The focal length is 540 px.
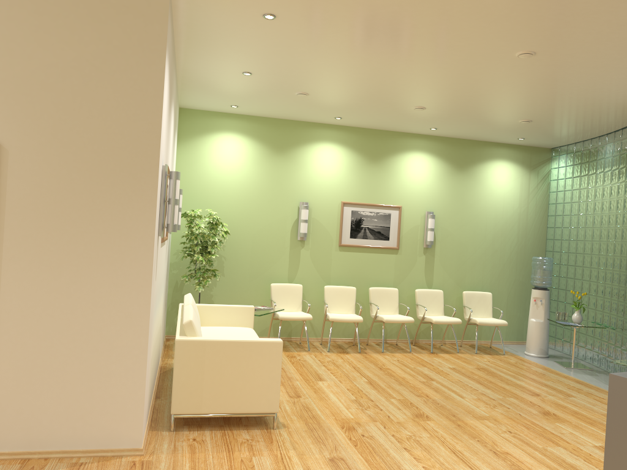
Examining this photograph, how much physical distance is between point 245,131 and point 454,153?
3.39 metres

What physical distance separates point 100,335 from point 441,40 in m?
3.58

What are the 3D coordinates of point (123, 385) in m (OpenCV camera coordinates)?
(-1.34, 1.06, 3.82)

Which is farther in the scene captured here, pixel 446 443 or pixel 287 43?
pixel 287 43

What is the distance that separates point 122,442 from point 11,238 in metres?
1.60

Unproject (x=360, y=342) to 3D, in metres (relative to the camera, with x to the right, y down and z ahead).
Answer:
(0.74, 1.68, 8.48)

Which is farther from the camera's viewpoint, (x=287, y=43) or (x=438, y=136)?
(x=438, y=136)

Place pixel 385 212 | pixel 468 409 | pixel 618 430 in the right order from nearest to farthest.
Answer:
pixel 618 430 → pixel 468 409 → pixel 385 212

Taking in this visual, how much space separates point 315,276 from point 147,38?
16.7ft

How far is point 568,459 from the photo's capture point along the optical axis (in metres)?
4.27

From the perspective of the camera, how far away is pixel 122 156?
3.80 metres

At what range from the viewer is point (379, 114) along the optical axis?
7513mm

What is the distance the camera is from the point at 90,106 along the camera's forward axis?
375 cm

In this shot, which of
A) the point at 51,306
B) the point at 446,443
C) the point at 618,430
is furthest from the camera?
the point at 446,443

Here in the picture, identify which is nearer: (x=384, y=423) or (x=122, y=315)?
(x=122, y=315)

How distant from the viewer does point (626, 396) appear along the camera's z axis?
2469 millimetres

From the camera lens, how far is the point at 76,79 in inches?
147

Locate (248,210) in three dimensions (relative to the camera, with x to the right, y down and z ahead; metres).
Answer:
(-0.96, -0.37, 8.10)

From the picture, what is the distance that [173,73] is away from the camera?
17.3ft

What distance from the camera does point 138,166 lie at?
12.5 ft

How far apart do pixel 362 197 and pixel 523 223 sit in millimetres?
2869

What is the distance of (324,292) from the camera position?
8.16m

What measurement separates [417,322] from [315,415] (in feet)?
13.7
